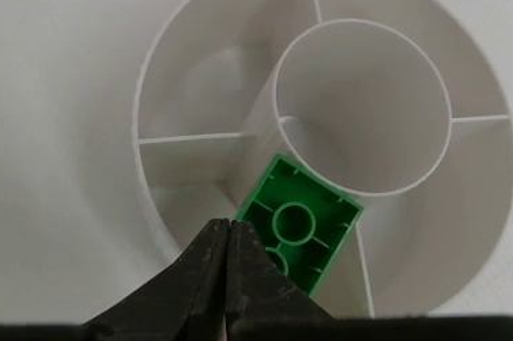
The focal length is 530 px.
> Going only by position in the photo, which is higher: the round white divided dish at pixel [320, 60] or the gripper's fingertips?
The round white divided dish at pixel [320, 60]
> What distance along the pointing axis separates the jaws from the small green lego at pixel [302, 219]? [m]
0.011 m
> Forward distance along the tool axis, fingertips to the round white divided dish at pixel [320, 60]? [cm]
9.0 cm
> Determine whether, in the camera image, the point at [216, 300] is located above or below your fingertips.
Below
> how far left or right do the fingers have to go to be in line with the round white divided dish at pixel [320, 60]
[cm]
Right: 3.6 cm
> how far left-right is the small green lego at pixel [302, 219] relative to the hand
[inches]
Right: 0.9 in
